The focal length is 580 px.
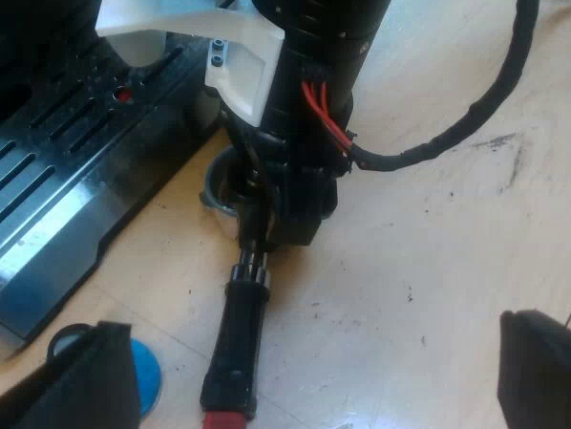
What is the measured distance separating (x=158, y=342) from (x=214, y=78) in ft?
0.527

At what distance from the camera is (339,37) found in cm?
22.8

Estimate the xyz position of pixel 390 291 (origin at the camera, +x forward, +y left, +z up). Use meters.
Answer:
(0.348, -0.063, -0.047)

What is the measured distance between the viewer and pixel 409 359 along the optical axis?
0.328 metres

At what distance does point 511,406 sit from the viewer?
0.370 ft

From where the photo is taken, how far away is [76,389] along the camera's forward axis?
93 millimetres

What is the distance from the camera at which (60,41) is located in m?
0.377

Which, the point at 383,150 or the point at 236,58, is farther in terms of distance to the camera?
the point at 383,150

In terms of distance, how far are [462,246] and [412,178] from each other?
0.057 metres

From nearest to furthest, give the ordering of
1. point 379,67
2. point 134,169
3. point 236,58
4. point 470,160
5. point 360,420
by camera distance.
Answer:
point 236,58, point 360,420, point 134,169, point 470,160, point 379,67

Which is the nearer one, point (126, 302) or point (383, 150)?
point (126, 302)

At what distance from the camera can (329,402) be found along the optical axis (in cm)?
31.8

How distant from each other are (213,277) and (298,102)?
0.147 meters

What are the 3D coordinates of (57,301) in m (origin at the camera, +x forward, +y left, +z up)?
(0.331, 0.128, -0.049)

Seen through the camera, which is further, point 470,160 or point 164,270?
point 470,160

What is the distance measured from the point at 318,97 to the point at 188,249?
158 mm

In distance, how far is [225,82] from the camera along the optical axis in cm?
25.8

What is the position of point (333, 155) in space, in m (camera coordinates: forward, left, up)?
(0.262, -0.022, 0.027)

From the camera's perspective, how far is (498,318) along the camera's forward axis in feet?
1.109

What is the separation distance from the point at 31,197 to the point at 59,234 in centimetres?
2.7

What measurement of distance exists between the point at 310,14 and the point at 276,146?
62mm

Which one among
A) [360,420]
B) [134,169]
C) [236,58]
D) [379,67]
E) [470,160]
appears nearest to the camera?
[236,58]

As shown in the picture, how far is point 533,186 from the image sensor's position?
1.250 feet
